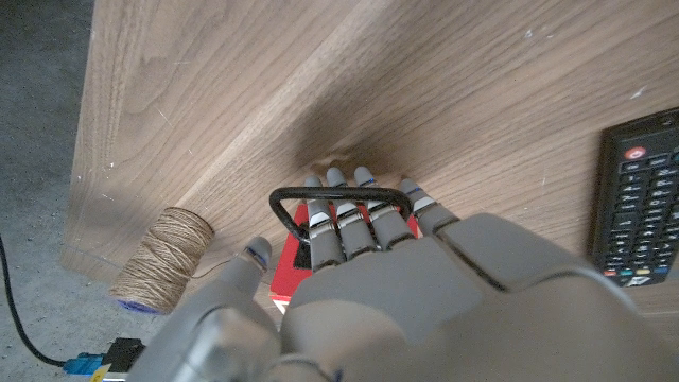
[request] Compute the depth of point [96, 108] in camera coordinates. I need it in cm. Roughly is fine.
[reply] 21
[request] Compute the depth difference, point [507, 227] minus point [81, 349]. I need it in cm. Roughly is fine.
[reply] -53
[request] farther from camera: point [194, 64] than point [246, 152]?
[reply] No.
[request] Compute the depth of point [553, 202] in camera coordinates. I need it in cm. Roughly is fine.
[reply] 19
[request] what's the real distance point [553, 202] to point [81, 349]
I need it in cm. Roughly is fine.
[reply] 97
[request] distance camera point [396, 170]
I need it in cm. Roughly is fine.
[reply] 20
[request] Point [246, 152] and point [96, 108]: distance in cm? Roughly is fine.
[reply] 13
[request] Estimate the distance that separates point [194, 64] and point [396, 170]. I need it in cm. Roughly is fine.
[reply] 16
